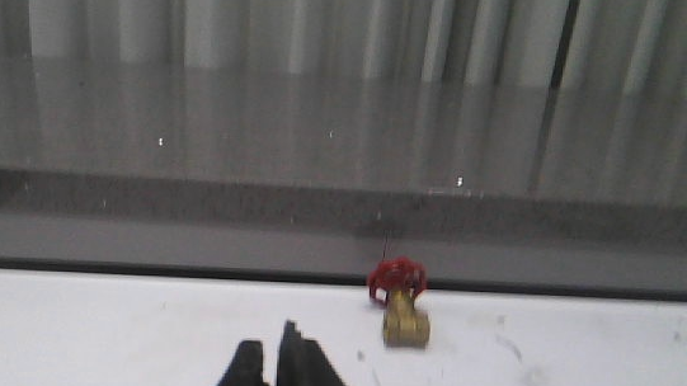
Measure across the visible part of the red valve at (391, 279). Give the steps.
Real span ≈ 5.1 cm
Edge pixels: (367, 284), (426, 274)
Span in the image = sqrt((426 - 367)^2 + (284 - 274)^2) = 60 px
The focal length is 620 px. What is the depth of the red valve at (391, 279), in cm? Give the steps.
Distance = focal length * real span / span in the image = 620 * 5.1 / 60 = 52.7 cm
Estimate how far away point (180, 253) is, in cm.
58.0
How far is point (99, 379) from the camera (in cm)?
43.2
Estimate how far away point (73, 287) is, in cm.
55.0
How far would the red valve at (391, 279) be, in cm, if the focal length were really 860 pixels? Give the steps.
Distance = focal length * real span / span in the image = 860 * 5.1 / 60 = 73.1 cm
